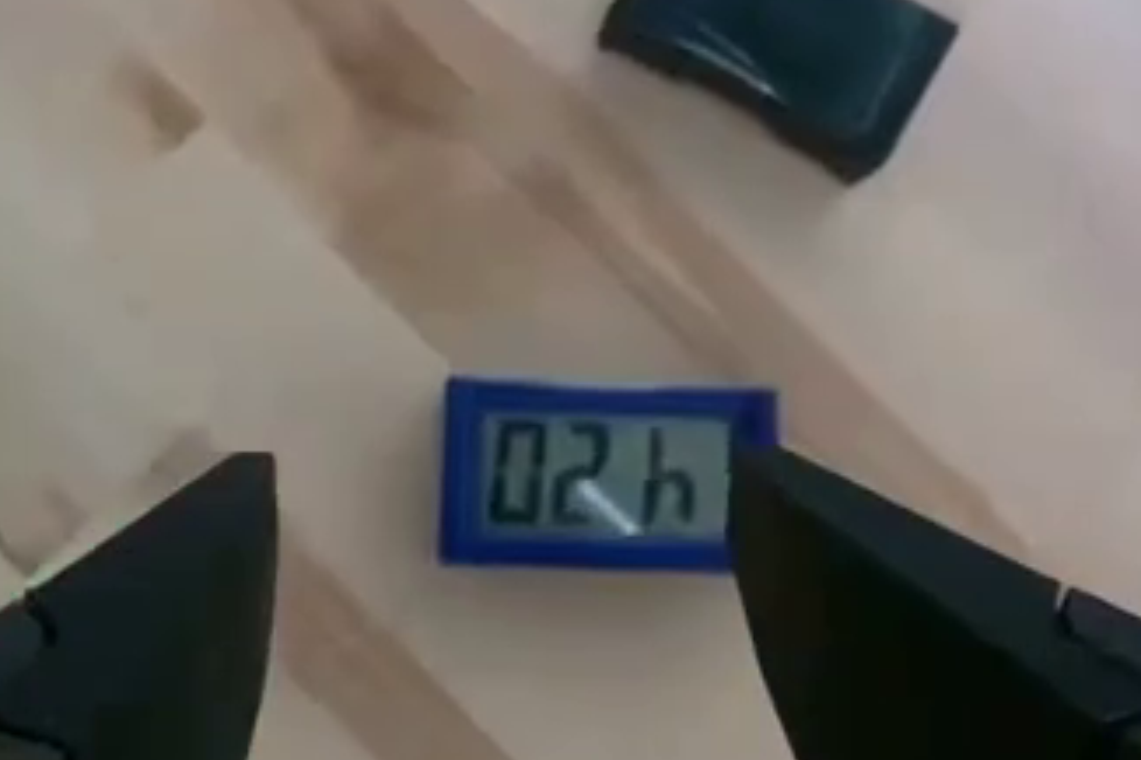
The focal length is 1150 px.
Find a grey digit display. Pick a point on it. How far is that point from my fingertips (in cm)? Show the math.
Where the fingertips would meet: at (535, 514), depth ≈ 10.9 cm
Grey digit display: at (607, 478), depth ≈ 20.9 cm
Ahead = object depth - fingertip depth = 20.9 - 10.9 = 10.0 cm
Right of the fingertips ≈ 2.3 cm
Down from the fingertips ≈ 1.0 cm
Total distance = √(ahead² + right² + down²) = √(10.0² + 2.3² + 1.0²) = 10.3 cm
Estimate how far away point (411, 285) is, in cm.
22.9
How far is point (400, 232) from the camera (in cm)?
23.1
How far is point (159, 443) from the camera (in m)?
0.224
